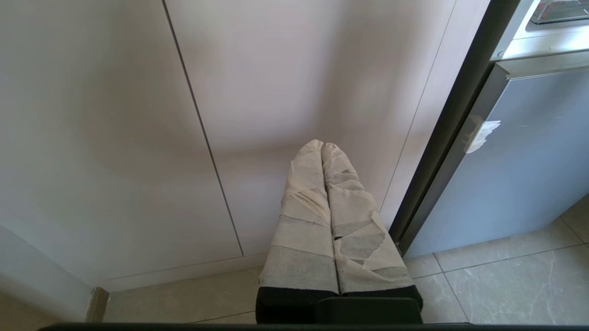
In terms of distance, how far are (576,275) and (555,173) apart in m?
0.570

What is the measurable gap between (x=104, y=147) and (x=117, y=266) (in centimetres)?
52.4

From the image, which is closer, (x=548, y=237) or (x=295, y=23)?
(x=295, y=23)

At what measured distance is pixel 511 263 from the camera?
1.152 m

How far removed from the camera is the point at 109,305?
1046 millimetres

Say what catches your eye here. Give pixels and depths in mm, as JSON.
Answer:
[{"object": "beige cabinet door", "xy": [115, 115], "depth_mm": 514}]

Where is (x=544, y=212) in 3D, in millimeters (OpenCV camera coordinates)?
(887, 156, 1058)

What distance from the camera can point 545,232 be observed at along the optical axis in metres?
1.236

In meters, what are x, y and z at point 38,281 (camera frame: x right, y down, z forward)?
(-0.658, 0.291, 0.771)

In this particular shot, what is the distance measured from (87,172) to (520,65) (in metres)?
0.870

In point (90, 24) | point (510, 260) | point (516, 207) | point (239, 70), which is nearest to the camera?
point (90, 24)

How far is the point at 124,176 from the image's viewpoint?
0.628 metres

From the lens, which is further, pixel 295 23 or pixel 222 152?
pixel 222 152

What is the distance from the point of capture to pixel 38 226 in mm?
688

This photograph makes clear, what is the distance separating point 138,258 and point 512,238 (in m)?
1.397

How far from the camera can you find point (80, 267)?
34.29 inches

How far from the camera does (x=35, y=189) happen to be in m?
0.600

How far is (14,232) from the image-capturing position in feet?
2.248
